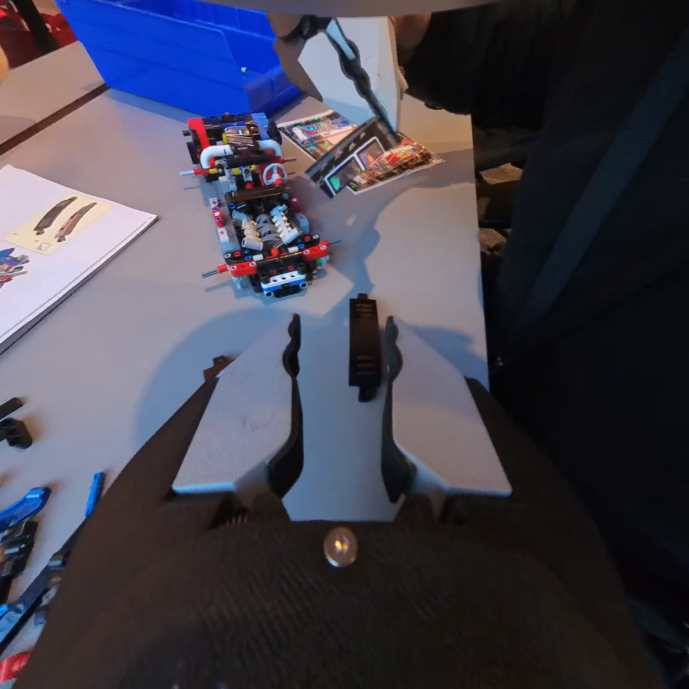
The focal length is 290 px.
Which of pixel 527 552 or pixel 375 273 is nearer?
pixel 527 552

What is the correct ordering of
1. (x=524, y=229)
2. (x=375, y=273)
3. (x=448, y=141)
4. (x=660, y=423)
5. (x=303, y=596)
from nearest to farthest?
(x=303, y=596) → (x=660, y=423) → (x=524, y=229) → (x=375, y=273) → (x=448, y=141)

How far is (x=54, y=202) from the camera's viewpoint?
0.308m

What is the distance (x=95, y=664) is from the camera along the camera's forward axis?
0.038 m

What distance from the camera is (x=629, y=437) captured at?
0.176 meters

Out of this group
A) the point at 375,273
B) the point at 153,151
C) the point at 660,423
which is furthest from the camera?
the point at 153,151

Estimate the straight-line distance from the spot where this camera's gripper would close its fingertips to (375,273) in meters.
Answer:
0.150

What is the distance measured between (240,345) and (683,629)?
0.409 metres

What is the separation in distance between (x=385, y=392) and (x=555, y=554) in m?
0.170

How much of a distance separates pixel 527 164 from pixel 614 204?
0.094 meters

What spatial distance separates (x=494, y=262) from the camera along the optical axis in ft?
1.048

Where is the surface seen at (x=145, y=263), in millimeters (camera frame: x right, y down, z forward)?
(-191, -78, 276)

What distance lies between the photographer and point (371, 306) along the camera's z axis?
0.249 meters

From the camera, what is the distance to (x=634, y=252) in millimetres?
149

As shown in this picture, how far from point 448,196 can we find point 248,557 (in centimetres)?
41.3

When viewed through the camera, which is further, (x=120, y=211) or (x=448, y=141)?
(x=448, y=141)

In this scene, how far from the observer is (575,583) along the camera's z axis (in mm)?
49

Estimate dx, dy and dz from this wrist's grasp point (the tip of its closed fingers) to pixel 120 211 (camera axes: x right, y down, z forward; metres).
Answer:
(-0.238, -0.126, 0.156)

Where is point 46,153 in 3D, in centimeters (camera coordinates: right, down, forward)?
(-37.0, -23.6, 35.8)

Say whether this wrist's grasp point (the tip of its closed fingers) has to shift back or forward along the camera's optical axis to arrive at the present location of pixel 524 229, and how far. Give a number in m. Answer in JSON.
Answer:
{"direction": "forward", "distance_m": 0.057}

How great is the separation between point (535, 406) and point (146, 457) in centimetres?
25.6

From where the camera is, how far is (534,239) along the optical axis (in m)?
0.201

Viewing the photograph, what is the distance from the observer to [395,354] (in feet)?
0.342

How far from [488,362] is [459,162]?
0.316 m

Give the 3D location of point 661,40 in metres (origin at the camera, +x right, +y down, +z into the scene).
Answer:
(0.152, -0.146, 0.138)

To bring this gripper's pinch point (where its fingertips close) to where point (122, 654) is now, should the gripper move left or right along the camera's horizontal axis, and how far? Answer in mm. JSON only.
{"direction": "left", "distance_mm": 30}

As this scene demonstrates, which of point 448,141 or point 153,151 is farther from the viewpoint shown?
point 448,141
